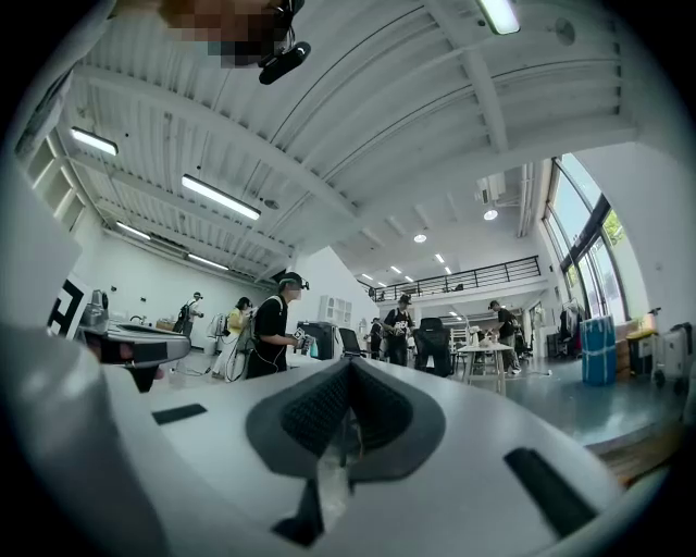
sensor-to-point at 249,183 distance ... 1.89 meters.
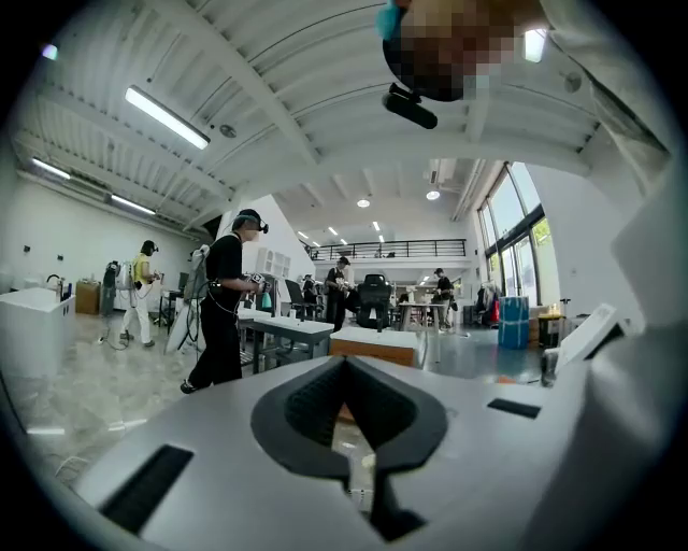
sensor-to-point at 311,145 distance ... 1.73 meters.
